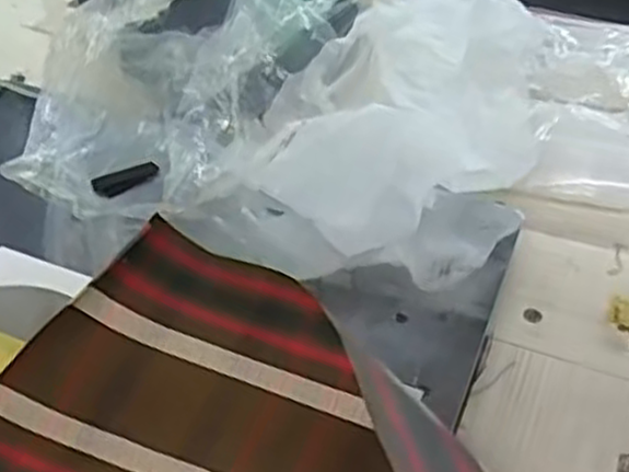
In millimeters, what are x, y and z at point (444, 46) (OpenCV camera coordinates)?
(98, -142, 613)

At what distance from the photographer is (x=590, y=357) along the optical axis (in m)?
0.515

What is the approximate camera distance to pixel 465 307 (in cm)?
53.5

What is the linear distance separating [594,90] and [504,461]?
1.145 feet

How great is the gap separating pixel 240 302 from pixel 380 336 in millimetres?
87

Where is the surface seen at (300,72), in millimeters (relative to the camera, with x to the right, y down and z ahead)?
(-12, -133, 669)

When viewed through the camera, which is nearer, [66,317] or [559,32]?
[66,317]

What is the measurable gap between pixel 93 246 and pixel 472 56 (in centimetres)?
32.0

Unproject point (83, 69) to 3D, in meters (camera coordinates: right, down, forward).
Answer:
(-0.180, -0.130, 0.640)

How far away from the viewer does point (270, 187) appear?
561mm

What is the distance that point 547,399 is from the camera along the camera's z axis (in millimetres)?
494

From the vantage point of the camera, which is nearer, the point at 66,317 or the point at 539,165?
the point at 66,317

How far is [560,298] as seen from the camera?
0.550 m

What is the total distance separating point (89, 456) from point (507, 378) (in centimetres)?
24.8

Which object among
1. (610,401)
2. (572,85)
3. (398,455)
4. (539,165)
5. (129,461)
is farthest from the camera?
(572,85)

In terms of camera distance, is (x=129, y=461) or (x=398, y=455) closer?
(x=398, y=455)

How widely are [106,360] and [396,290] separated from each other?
0.182 m

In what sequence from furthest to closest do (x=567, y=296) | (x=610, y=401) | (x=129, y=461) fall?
(x=567, y=296)
(x=610, y=401)
(x=129, y=461)

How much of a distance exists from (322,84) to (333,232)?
159 millimetres

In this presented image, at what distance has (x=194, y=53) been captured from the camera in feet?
2.155

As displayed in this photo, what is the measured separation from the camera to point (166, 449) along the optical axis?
1.465 ft

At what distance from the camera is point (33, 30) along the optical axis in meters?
0.788

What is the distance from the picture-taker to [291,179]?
0.557 m
